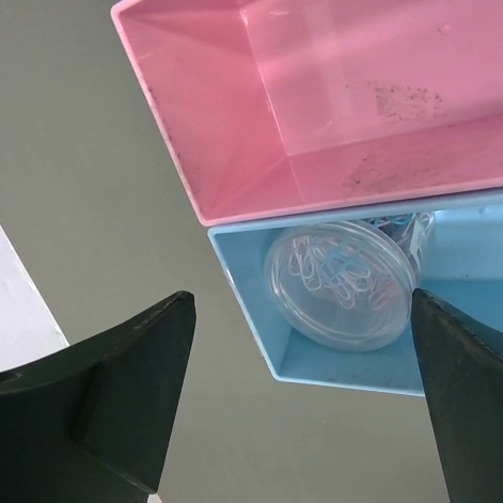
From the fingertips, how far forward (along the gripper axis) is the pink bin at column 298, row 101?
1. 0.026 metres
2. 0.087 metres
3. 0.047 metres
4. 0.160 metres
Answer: 2. 0.087 metres
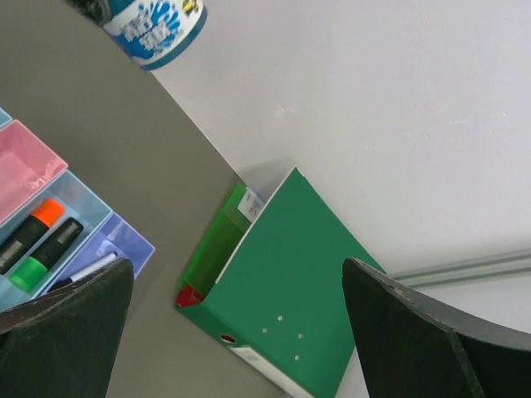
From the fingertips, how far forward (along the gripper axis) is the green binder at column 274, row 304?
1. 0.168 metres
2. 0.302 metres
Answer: 1. 0.168 metres
